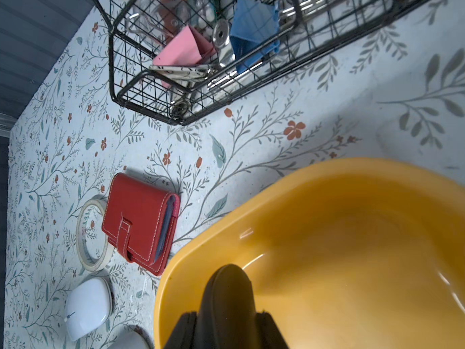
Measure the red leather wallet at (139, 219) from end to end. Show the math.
Actual size ≈ 8.1 cm
Endpoints: (128, 261), (149, 184)
Size in pixels = √((149 - 128)² + (261 - 184)²) = 80 px
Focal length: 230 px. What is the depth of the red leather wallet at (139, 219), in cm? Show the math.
Depth = focal length × actual size / size in pixels = 230 × 8.1 / 80 = 23.3 cm
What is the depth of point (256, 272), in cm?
16.6
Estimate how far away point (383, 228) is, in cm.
12.5
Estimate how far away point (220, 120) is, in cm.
20.3
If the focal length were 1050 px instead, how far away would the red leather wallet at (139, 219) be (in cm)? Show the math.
Depth = focal length × actual size / size in pixels = 1050 × 8.1 / 80 = 106.3 cm
